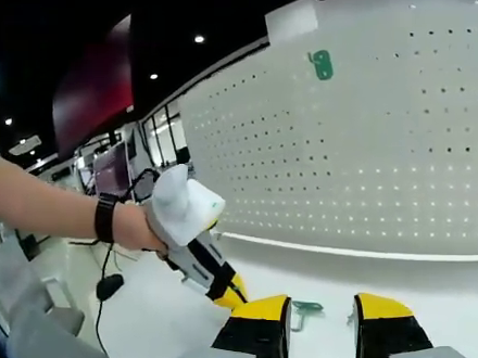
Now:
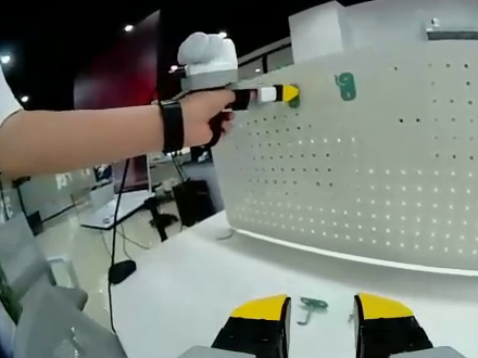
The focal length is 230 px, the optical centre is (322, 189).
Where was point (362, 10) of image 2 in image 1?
[338, 3]
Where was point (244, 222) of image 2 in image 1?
[230, 225]
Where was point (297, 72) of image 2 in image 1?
[270, 55]
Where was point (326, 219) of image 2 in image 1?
[314, 213]
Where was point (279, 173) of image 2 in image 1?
[260, 167]
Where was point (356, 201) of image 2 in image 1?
[345, 189]
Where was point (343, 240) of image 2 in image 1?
[335, 234]
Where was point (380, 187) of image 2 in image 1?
[370, 171]
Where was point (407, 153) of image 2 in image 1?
[396, 131]
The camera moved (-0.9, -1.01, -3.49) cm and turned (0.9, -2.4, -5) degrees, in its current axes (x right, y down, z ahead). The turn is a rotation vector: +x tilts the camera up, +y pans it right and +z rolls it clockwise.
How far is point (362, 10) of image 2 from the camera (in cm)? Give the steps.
In image 1: (338, 3)
Lens distortion: too large to triangulate
Depth by eye ≈ 224.4 cm
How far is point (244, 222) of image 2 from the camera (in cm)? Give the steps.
In image 1: (230, 225)
Lens distortion: too large to triangulate
Depth by eye ≈ 57.4 cm
